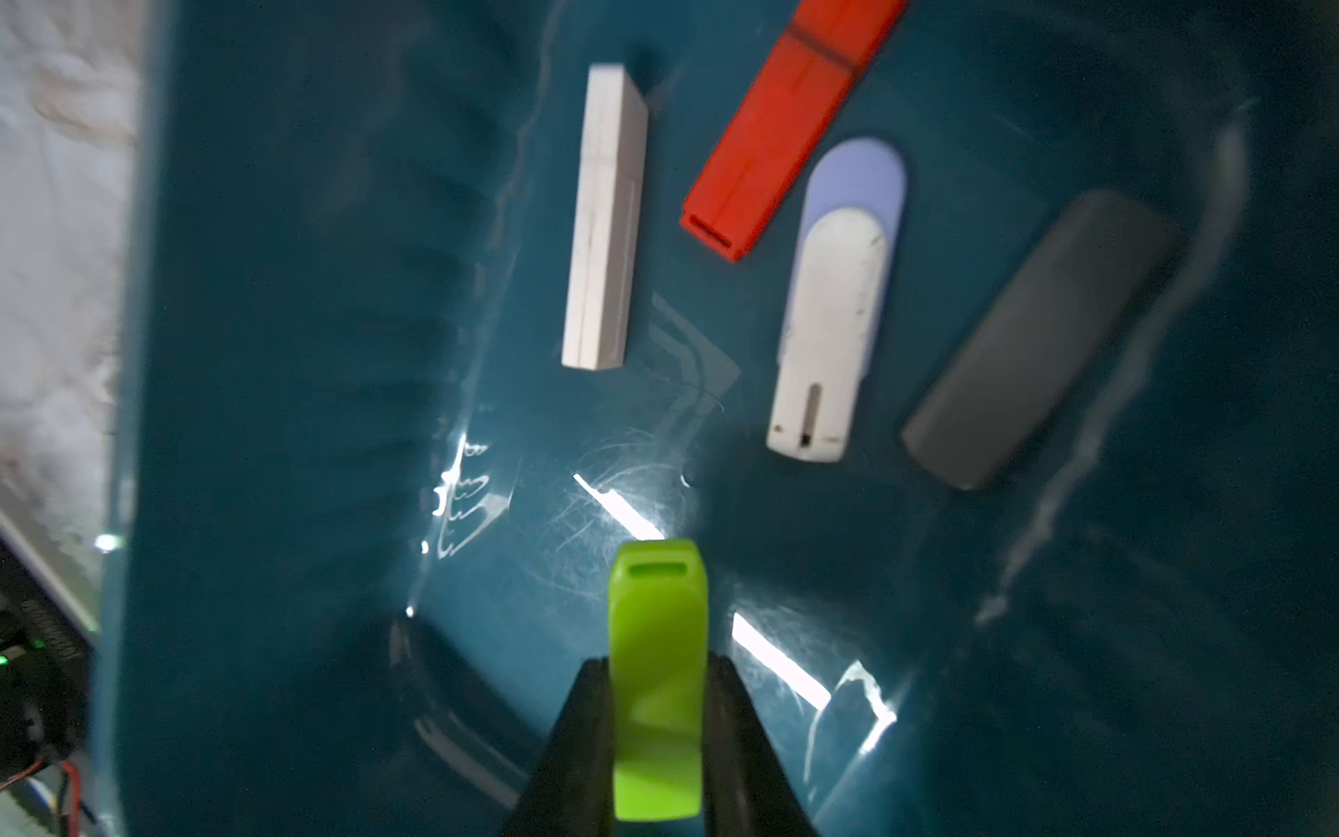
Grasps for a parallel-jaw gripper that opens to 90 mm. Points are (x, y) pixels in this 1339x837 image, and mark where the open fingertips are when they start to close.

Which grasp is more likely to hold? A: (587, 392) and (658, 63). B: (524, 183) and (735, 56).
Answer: A

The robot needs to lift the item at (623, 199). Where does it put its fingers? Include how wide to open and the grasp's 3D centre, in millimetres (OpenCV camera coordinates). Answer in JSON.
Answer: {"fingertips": [[556, 231], [684, 248]], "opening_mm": 31, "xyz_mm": [-9, -37, 105]}

